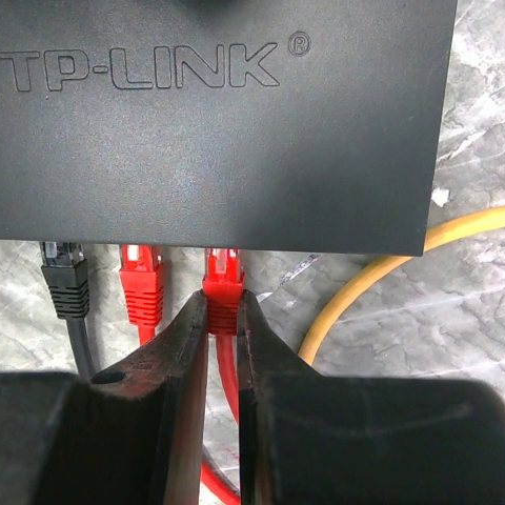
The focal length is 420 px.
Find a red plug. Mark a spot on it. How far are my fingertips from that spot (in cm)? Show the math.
Where the fingertips would meet: pixel (223, 301), depth ≈ 14.9 cm
Red plug: pixel (140, 260), depth ≈ 13.6 cm
Ahead = object depth - fingertip depth = 13.6 - 14.9 = -1.3 cm
Right of the fingertips ≈ -2.7 cm
Down from the fingertips ≈ -1.5 cm
Distance = √(ahead² + right² + down²) = √((-1.3)² + (-2.7)² + (-1.5)²) = 3.4 cm
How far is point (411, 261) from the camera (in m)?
0.14
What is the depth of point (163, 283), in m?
0.15
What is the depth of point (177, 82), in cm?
10.8
